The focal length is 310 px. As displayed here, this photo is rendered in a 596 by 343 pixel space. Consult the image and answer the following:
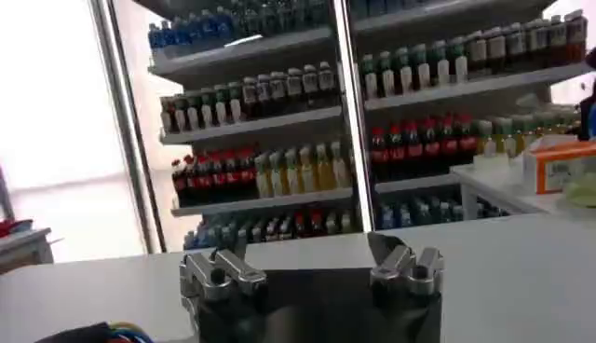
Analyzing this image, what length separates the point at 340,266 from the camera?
48.7cm

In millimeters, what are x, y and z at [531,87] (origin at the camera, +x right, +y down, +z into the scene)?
(1106, -435, 1470)

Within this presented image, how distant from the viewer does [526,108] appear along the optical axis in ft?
4.900

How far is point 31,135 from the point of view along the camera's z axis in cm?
234.9

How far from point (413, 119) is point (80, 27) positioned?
233.2 cm

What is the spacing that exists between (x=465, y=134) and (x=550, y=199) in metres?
0.684

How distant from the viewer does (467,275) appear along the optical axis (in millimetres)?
405

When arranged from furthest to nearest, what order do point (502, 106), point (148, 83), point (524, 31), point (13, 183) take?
1. point (13, 183)
2. point (148, 83)
3. point (502, 106)
4. point (524, 31)

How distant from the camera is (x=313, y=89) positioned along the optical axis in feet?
4.487

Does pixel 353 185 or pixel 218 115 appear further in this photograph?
pixel 218 115

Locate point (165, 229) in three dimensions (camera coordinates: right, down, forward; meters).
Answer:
(-1.005, 0.384, 2.266)

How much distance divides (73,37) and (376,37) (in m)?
2.143

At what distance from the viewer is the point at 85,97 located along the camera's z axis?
222.8 centimetres

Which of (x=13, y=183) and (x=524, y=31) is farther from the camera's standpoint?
(x=13, y=183)

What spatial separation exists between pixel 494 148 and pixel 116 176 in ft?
7.899

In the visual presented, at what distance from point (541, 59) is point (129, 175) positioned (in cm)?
247.2

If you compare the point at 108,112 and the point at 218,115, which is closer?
the point at 218,115

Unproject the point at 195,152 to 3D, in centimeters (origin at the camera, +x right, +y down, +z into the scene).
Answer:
(-63.0, -14.9, 182.3)

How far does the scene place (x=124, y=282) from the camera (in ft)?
1.824

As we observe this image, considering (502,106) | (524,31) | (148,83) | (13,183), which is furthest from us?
(13,183)

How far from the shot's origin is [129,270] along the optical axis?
0.609 meters

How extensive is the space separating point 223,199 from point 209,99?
0.482 metres

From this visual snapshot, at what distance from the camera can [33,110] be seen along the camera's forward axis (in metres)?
2.310
